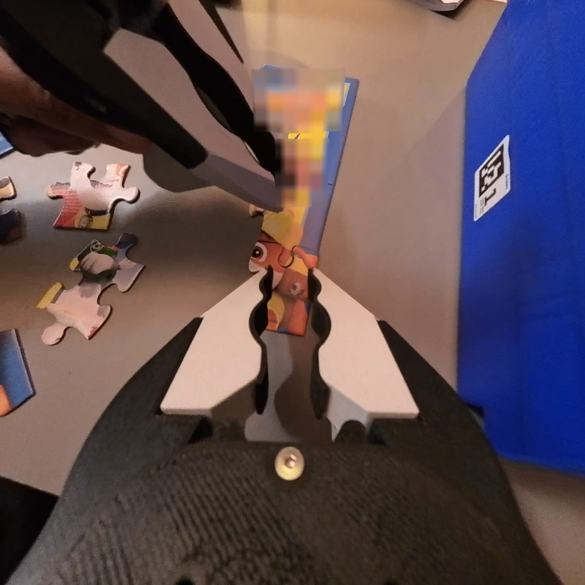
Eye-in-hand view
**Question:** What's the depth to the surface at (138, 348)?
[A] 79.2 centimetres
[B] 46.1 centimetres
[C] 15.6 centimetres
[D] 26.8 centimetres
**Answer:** C

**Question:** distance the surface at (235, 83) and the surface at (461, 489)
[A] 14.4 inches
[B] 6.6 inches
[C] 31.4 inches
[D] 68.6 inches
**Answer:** B

